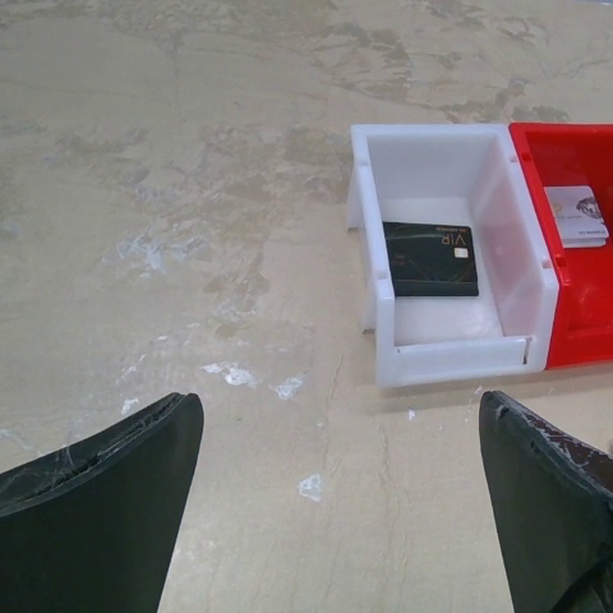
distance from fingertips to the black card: 30.7 centimeters
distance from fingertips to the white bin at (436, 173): 31.9 centimeters
